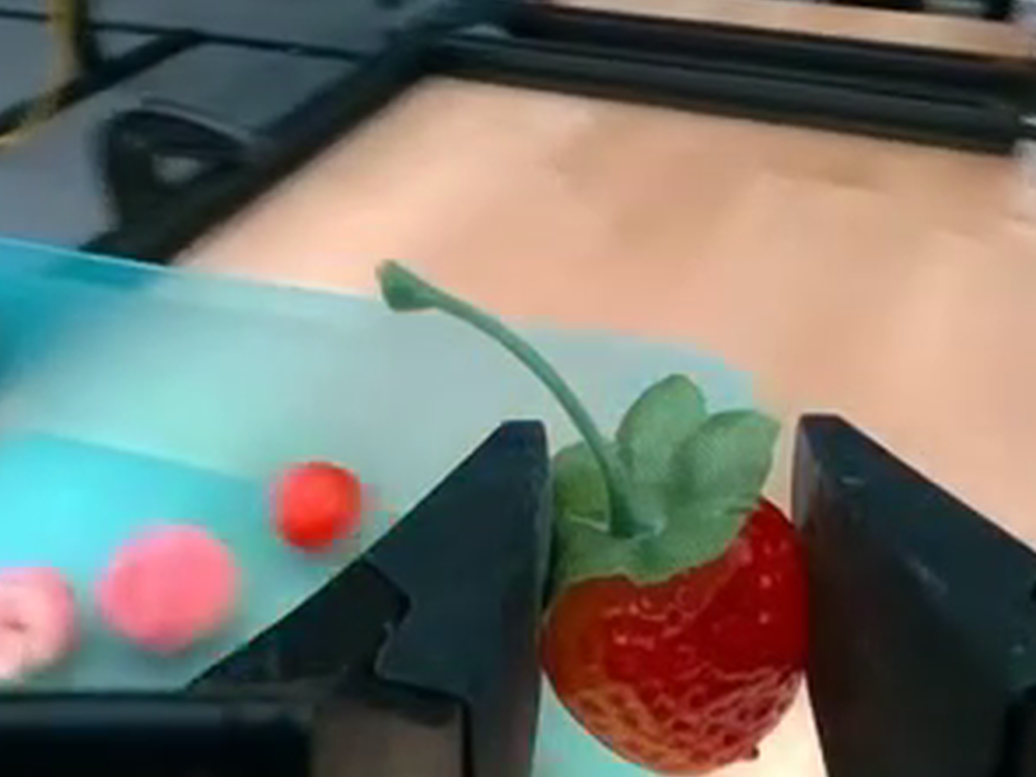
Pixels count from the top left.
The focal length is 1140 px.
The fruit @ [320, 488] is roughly 2.4 cm across.
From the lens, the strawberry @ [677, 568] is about 9.2 cm away.
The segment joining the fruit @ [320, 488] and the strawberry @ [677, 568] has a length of 23.9 cm.
